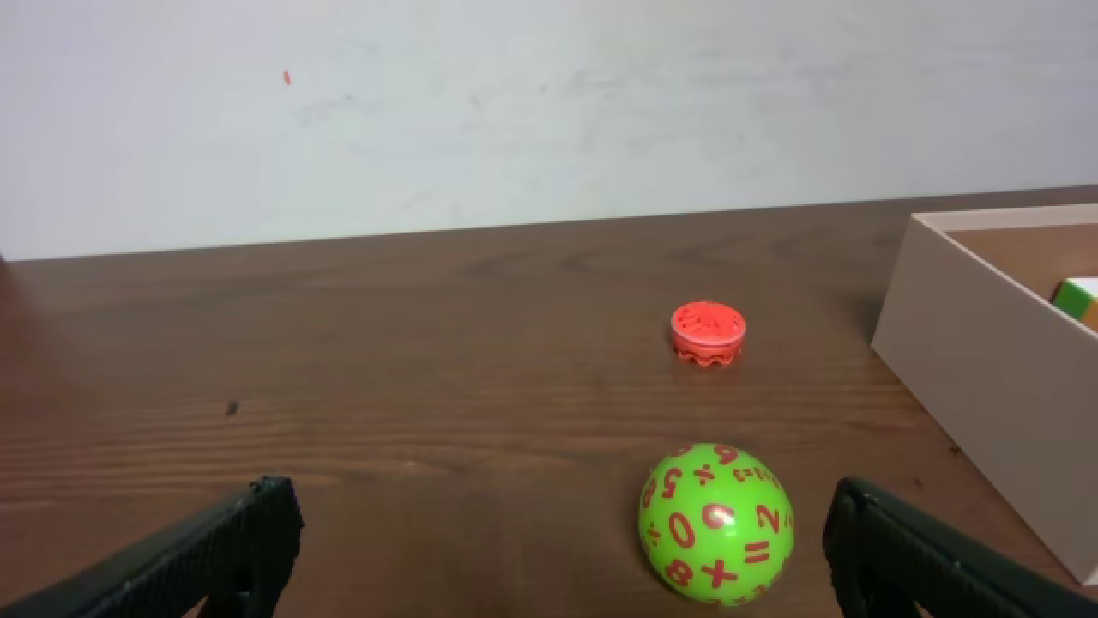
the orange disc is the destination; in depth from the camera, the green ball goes farther
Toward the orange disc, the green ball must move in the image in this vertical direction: up.
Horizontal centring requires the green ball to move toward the left.
